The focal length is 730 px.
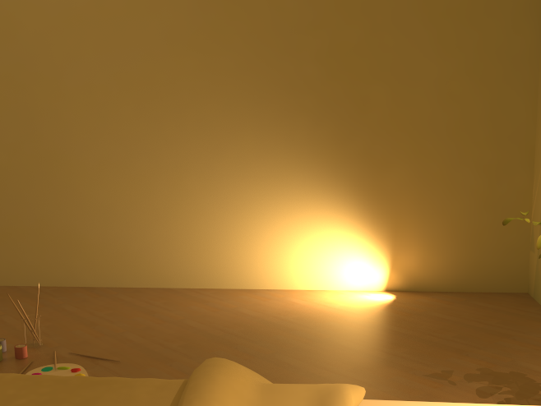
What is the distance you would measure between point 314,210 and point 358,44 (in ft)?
3.51

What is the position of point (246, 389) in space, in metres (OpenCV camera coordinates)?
(-0.06, 0.50, 1.91)

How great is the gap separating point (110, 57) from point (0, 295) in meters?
1.75

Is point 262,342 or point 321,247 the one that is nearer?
point 262,342

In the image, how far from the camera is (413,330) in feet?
12.9

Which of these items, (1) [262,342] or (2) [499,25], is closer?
(1) [262,342]

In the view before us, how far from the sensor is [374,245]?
4777 mm

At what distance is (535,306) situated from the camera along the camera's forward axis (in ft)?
14.5

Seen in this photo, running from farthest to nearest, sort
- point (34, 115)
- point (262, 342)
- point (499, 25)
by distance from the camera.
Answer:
point (34, 115) > point (499, 25) > point (262, 342)

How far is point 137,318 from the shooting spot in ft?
13.7

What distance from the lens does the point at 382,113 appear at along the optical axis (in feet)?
15.3

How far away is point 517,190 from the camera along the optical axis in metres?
4.67

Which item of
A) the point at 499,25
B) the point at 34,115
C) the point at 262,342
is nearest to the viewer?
the point at 262,342

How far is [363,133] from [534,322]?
4.98 ft

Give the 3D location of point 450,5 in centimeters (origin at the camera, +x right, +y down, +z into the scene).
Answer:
(108, -119, 457)

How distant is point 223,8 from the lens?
15.3 feet

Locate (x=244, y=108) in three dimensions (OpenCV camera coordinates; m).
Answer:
(-0.17, -0.61, 4.74)

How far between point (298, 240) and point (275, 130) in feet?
2.41

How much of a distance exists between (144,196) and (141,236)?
0.89 feet

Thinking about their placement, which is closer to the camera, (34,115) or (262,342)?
(262,342)

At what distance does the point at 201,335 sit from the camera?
3.85 m

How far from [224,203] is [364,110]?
1.08 m

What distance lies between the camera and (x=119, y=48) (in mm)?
4753
